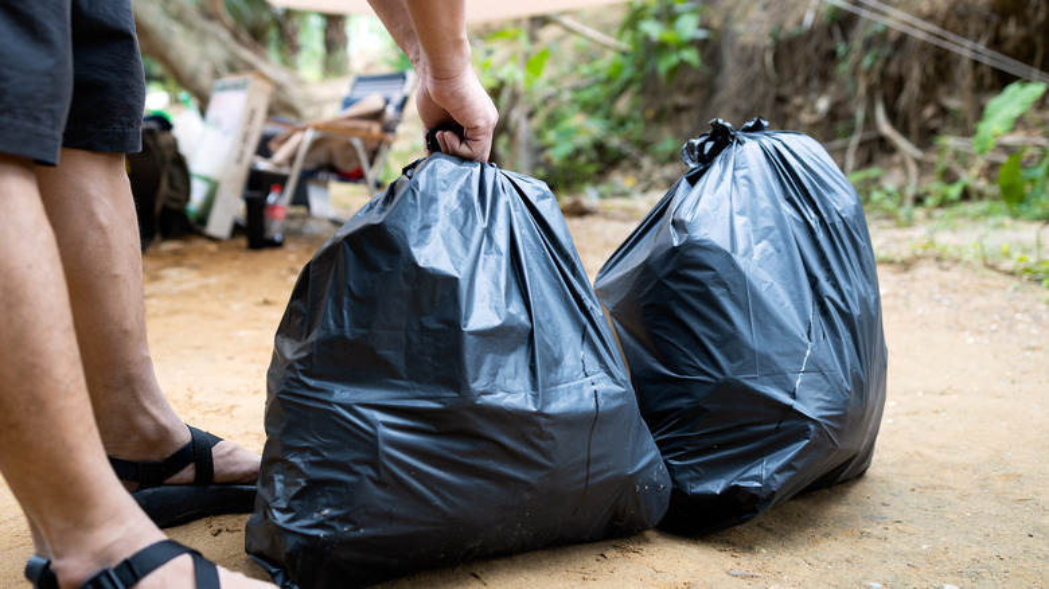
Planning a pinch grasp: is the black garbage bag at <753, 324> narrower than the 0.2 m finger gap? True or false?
False.
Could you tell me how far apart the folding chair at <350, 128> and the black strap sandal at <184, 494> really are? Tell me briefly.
Best guess: 2.3 m.
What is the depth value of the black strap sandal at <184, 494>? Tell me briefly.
About 1.3 m from the camera.
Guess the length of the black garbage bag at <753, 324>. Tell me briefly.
Roughly 0.5 m.
